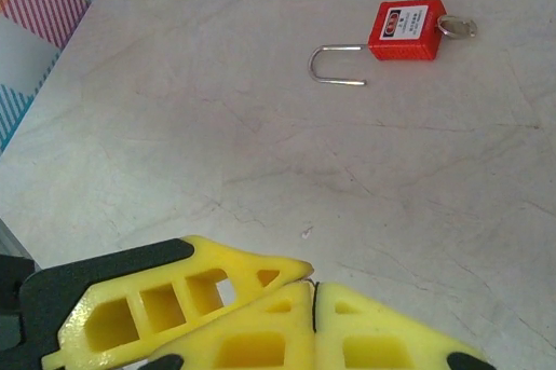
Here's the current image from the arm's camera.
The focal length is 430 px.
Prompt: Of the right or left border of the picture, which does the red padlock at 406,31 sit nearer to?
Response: Right.

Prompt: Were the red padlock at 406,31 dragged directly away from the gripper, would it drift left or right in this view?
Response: Right.

